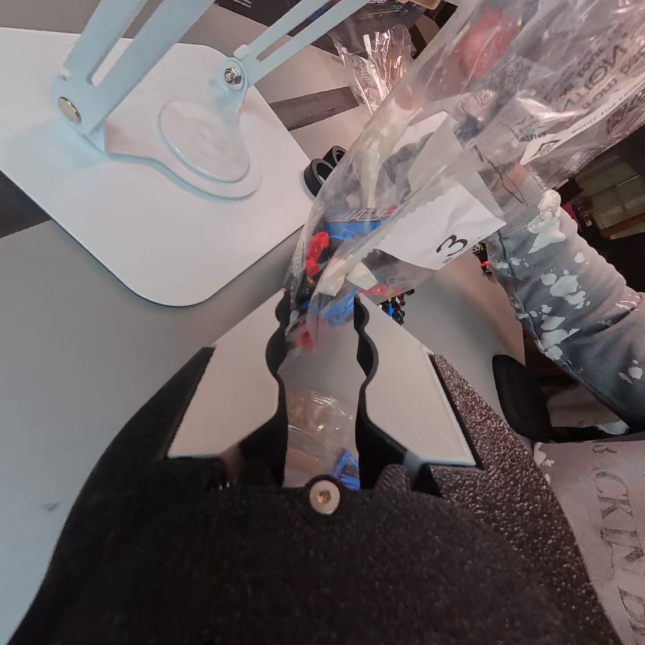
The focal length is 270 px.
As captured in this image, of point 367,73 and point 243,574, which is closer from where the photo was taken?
point 243,574

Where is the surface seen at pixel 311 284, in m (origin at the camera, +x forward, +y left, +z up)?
(0.141, 0.006, 0.020)

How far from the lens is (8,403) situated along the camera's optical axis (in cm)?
10.5

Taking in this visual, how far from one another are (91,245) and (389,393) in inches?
6.24

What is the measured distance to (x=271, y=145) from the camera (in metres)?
0.25

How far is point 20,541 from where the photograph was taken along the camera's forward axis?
3.81 inches

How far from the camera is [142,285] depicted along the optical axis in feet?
0.48

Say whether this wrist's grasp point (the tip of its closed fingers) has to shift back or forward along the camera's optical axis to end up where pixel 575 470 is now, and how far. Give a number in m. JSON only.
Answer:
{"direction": "forward", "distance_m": 0.246}

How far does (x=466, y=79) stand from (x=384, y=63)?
1.548 feet

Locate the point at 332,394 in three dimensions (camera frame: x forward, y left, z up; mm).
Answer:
(211, -8, -56)

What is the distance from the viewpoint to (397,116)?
104 millimetres

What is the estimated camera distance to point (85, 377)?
0.12 meters

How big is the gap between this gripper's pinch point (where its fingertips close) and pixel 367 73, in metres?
0.49

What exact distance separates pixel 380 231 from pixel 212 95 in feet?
0.69

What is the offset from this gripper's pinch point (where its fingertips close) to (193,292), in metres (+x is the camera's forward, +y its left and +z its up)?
(0.009, 0.077, 0.004)

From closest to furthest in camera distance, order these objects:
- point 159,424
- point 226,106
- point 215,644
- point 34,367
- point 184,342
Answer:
point 215,644 → point 159,424 → point 34,367 → point 184,342 → point 226,106

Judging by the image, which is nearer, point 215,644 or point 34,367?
point 215,644

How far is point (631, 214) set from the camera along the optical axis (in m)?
4.45

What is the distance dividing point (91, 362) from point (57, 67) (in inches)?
6.65

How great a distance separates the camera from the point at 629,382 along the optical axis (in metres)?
0.38

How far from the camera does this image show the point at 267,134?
254mm

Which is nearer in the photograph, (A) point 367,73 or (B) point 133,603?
(B) point 133,603

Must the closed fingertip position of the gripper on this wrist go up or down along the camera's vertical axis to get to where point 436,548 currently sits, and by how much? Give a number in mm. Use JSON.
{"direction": "down", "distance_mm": 52}

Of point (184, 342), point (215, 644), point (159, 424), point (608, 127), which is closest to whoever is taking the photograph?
point (215, 644)

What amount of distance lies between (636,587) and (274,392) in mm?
493

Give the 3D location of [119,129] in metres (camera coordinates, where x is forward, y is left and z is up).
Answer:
(0.160, 0.120, 0.114)

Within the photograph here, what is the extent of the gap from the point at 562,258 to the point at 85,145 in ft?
1.56
